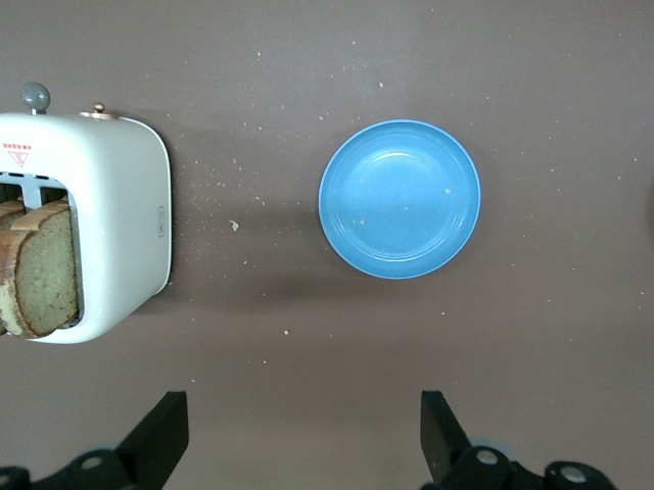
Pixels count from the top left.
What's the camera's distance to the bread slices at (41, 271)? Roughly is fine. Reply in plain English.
Looks like 33 cm.
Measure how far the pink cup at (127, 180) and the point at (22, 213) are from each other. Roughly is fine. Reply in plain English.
I can't tell, because I don't see any pink cup.
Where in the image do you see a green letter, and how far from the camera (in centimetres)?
I don't see the green letter anywhere in the frame.
